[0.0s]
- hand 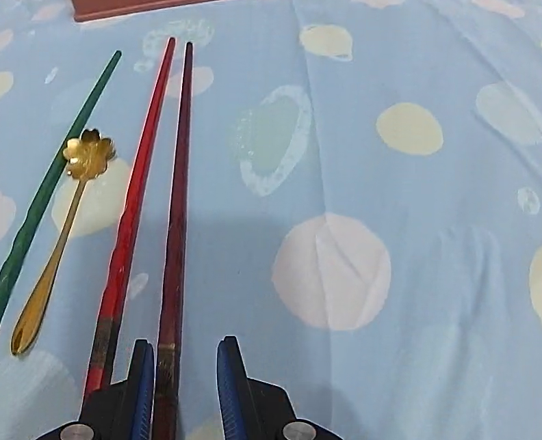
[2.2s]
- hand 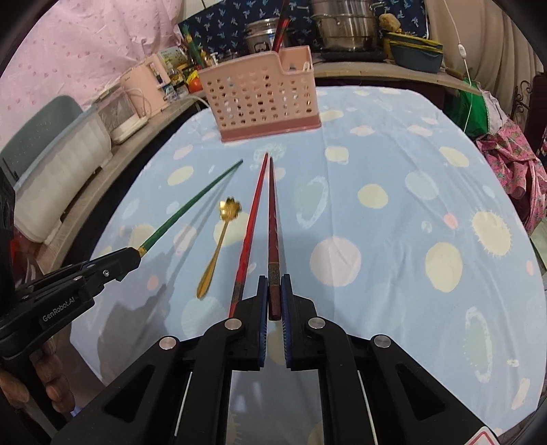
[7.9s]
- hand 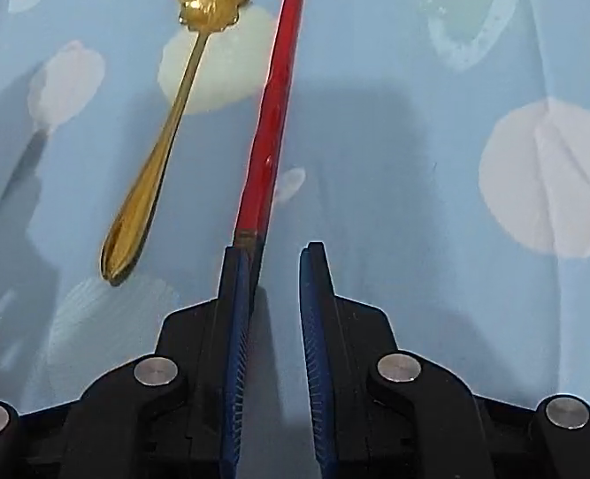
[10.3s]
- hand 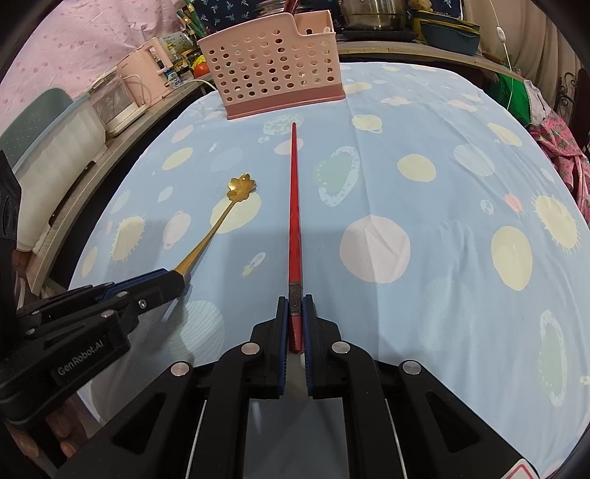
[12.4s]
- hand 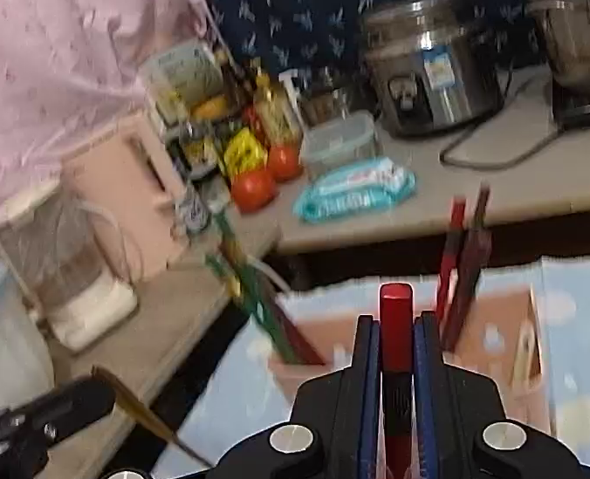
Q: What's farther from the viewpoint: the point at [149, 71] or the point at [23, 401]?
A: the point at [149, 71]
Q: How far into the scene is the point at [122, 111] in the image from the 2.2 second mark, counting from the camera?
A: 52.2 centimeters
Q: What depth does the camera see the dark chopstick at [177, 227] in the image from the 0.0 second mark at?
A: 17.6 centimeters
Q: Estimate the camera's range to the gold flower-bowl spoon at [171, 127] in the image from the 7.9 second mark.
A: 17.2 centimeters
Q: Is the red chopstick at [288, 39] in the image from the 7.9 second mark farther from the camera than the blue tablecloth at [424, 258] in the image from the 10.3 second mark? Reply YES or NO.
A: YES
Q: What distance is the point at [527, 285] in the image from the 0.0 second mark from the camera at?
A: 15.0 centimeters
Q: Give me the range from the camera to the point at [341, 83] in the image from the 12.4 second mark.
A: 121.0 centimeters
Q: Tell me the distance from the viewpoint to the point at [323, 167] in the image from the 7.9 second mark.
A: 15.6 centimeters
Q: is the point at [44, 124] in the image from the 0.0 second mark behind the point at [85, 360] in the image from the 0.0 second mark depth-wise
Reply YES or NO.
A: YES
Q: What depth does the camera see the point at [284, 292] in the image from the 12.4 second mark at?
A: 77.6 centimeters
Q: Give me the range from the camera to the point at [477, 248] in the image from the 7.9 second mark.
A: 13.9 centimeters
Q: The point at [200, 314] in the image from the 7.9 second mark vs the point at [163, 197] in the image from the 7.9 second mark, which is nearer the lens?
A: the point at [200, 314] in the image from the 7.9 second mark
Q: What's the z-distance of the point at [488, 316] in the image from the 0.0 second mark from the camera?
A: 14.4 centimeters
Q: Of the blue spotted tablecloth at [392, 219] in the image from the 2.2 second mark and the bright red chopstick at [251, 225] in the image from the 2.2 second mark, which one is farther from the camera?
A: the bright red chopstick
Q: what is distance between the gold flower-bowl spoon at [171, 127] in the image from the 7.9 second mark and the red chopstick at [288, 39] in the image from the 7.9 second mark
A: 4.9 centimeters
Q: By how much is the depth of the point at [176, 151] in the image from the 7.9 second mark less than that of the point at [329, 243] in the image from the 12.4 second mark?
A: 65.9 centimeters
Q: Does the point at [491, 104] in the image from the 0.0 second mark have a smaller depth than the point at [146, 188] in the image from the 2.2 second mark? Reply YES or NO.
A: YES
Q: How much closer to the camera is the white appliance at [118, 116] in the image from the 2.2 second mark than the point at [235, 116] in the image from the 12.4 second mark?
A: 69.6 centimeters
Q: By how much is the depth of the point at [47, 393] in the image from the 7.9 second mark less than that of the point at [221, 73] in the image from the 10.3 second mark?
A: 10.0 centimeters
